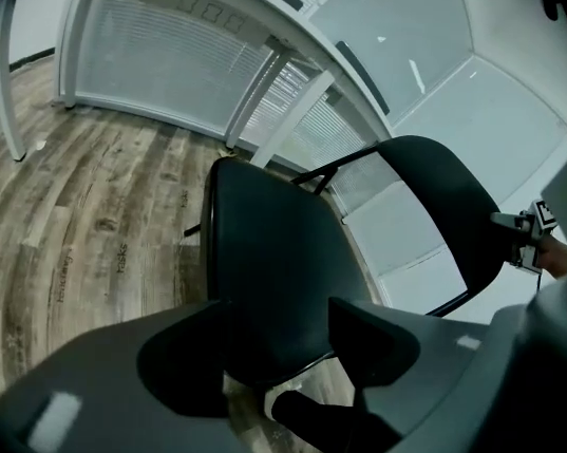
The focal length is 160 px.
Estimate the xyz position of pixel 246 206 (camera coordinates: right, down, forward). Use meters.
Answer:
(-0.060, -0.033, 0.250)

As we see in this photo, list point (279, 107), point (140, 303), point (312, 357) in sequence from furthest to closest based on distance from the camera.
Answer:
1. point (279, 107)
2. point (140, 303)
3. point (312, 357)

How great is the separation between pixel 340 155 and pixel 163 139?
5.046 ft

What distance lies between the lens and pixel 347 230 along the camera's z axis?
1.518 metres

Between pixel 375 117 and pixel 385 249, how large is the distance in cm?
113.6

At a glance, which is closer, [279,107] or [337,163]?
[337,163]

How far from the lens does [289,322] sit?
0.613ft

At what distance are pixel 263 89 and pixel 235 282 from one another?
41.12 inches

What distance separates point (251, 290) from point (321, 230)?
0.232 metres

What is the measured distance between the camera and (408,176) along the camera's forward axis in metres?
0.341

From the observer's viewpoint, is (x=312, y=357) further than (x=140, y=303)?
No

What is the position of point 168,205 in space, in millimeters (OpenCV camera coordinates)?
(-471, -86, 559)

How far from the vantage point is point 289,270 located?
23.5 cm

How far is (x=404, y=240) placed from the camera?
1.169 metres

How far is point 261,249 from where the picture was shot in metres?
0.223

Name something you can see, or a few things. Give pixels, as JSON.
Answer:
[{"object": "dark shoe", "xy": [306, 420]}]

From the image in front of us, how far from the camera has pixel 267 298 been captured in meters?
0.188

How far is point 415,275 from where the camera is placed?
1.069m
